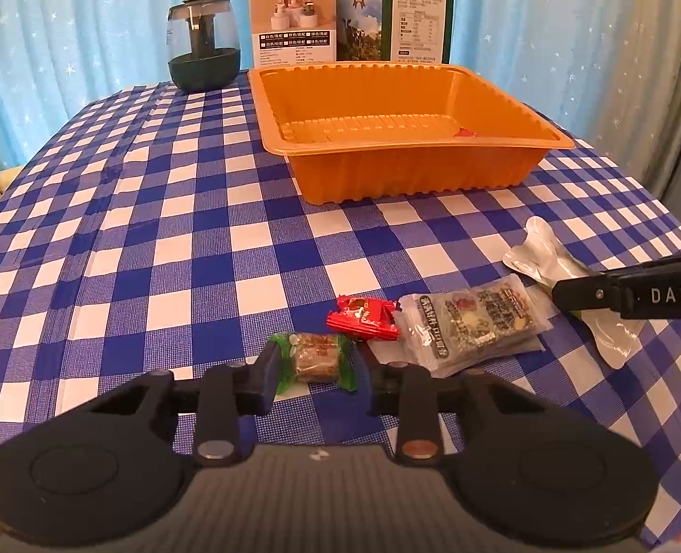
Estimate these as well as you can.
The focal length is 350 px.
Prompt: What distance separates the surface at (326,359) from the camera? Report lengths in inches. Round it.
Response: 6

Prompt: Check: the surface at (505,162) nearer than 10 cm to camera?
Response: no

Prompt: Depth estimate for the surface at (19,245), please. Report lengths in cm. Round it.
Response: 22

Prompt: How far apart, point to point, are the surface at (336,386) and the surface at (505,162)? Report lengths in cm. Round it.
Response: 23

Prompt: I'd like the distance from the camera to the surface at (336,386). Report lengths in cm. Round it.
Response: 16

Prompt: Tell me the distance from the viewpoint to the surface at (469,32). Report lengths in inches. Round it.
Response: 27

